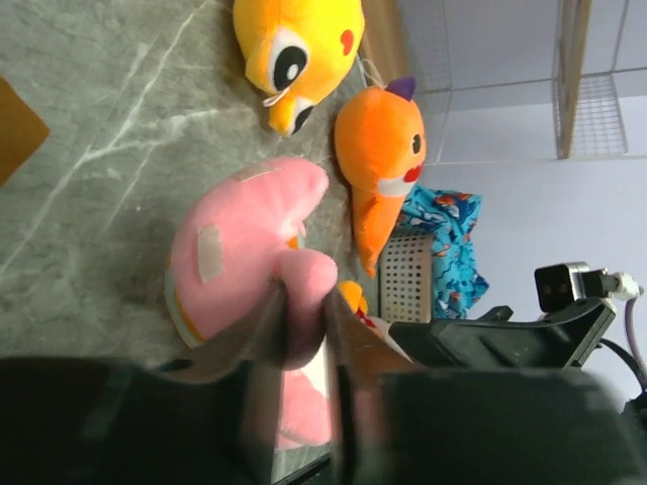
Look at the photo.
In this wrist-cam shot, is the orange fish at (x=380, y=140) right of the fingers?

yes

How far ahead of your fingertips is the pink stuffed toy at (x=233, y=243), counting only the way the gripper faces? Report lengths in millimetres.

around 17 millimeters

What distance lies between the yellow toy at (x=299, y=44) and the tips of the gripper? Report lengths in millimetres.

around 172 millimeters

From the wrist camera, does the pink stuffed toy at (x=233, y=243) show up left or right of the gripper?

left

how far ahead of the gripper tips is the orange fish at (x=380, y=140) along its axis
Report lengths in millimetres.

around 255 millimeters

